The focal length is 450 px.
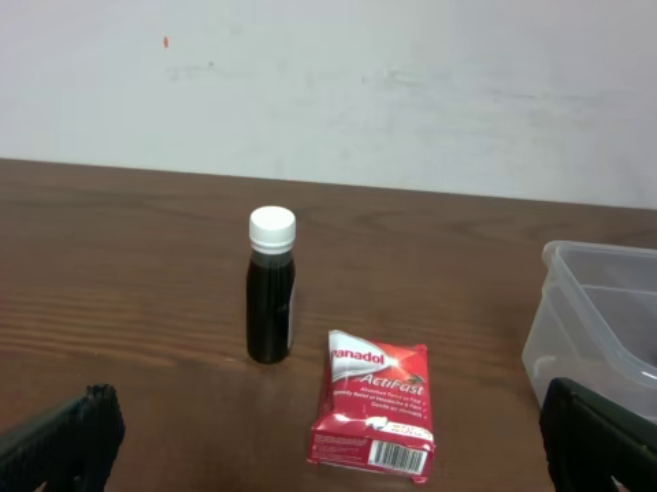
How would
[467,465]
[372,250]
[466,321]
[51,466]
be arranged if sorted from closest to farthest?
1. [51,466]
2. [467,465]
3. [466,321]
4. [372,250]

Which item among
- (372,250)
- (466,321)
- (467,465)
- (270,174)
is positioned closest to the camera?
(467,465)

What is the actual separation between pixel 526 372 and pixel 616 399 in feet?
0.38

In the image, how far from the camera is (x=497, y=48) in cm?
51.1

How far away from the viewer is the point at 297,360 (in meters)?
0.33

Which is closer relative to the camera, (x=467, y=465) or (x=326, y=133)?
(x=467, y=465)

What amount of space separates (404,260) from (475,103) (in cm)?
23.0

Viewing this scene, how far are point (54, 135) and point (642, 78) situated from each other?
734 mm

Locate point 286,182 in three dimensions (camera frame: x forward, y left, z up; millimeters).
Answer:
(602, 57, 86)

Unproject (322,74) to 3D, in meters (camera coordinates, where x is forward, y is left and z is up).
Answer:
(0.527, 0.008, 0.204)

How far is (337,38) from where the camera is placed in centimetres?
50.6

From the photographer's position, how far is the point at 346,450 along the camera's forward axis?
0.25 metres

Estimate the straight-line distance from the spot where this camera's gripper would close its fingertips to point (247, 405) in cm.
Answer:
21.7

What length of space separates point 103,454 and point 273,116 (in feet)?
1.67

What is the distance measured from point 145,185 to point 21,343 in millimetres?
287

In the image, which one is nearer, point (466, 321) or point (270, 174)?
point (466, 321)

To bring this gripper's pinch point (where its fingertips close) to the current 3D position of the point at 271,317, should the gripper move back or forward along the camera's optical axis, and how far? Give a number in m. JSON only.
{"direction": "forward", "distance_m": 0.208}

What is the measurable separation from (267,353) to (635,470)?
270 mm

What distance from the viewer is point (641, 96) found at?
53.8 centimetres

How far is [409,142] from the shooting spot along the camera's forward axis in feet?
1.87

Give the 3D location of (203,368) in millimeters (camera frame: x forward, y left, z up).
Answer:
(316, 90, -88)

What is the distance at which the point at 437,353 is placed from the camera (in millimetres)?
350

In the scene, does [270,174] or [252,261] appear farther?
[270,174]

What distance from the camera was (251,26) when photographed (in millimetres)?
499

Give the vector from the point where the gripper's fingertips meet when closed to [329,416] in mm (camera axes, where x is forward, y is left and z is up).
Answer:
(157, -3, -63)

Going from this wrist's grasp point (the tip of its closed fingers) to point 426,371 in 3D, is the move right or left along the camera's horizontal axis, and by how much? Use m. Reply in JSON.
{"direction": "right", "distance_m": 0.066}

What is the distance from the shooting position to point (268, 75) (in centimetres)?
52.8
